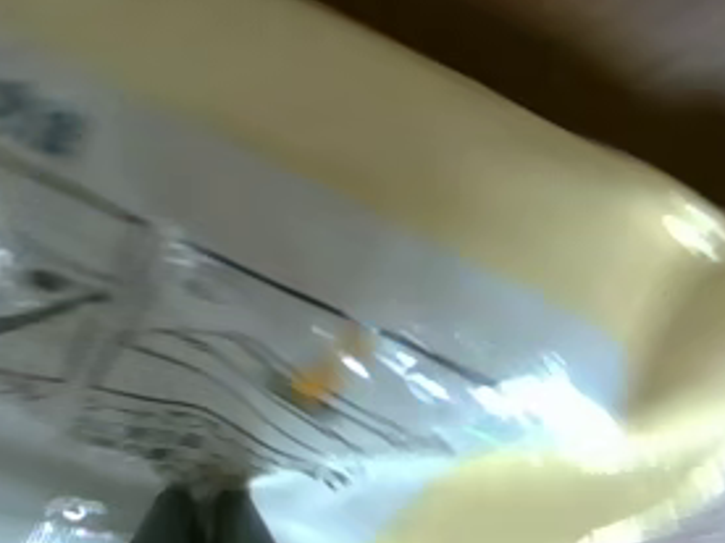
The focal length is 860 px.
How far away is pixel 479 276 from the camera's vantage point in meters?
0.08

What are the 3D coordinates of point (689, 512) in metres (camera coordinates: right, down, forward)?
(0.034, 0.026, 0.102)

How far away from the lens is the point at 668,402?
8.9cm

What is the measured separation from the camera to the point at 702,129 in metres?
0.08

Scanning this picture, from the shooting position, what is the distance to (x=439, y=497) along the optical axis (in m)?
0.10

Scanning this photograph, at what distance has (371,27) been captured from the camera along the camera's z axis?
74mm

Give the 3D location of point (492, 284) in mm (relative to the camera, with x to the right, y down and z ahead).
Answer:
(11, 1, 83)

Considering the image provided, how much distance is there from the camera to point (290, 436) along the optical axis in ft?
0.30

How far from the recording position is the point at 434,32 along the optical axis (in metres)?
0.07

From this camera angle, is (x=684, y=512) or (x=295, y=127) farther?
(x=684, y=512)

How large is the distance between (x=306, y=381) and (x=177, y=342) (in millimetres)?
14

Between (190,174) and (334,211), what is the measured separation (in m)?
0.01

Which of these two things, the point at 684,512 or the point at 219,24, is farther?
the point at 684,512

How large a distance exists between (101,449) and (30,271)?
25 mm

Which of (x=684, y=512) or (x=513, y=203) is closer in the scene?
(x=513, y=203)

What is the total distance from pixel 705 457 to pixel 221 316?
0.05 meters

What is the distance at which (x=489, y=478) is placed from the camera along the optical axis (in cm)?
9.6

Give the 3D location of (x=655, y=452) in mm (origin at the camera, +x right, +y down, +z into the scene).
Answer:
(29, 18, 93)

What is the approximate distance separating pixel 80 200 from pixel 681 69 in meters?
0.05

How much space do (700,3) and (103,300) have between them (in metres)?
0.06

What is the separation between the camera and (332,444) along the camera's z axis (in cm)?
9.4
